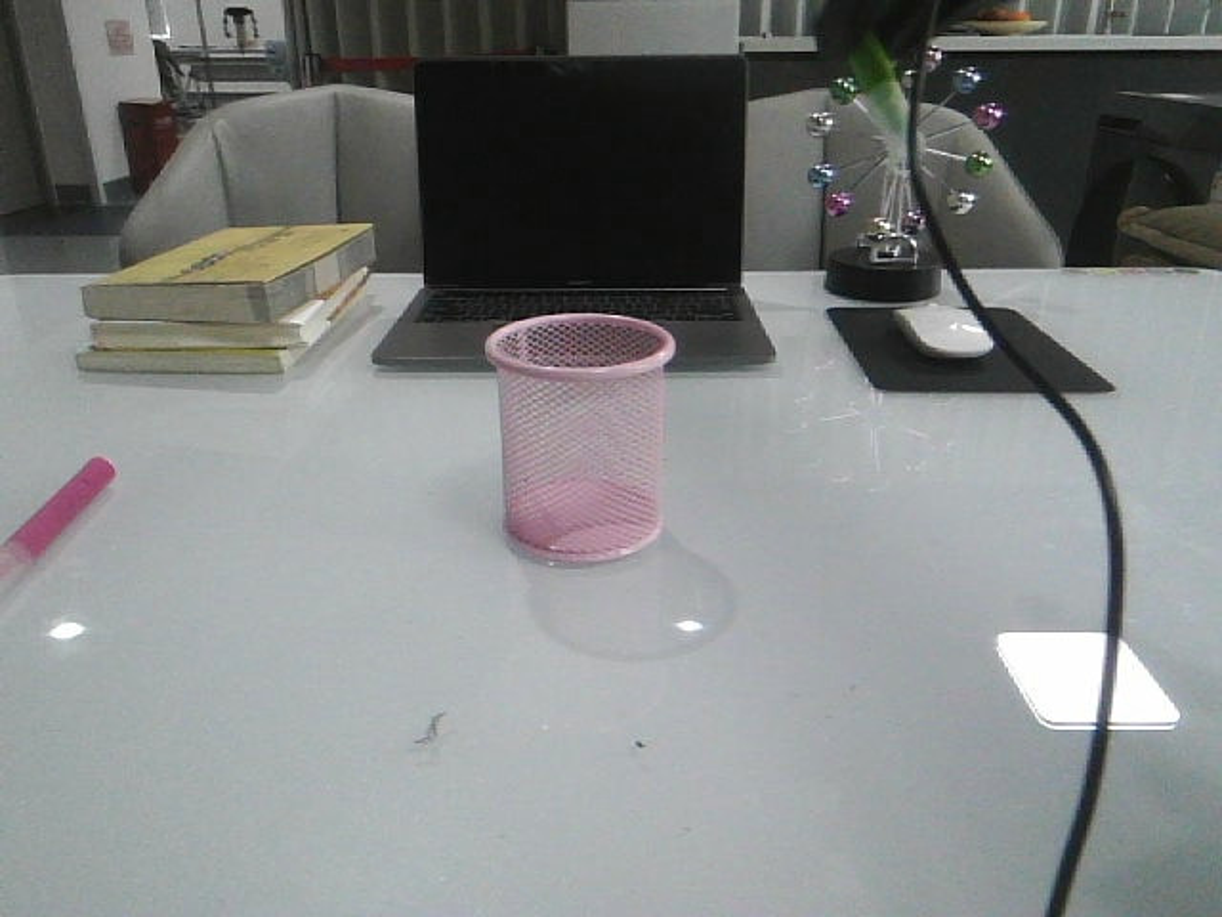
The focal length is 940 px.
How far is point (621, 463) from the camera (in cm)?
43.4
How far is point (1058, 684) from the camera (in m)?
0.364
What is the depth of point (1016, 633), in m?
0.396
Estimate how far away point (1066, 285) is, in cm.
90.5
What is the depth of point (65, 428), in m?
0.605
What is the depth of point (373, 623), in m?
0.407
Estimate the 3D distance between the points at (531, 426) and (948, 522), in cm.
22.3
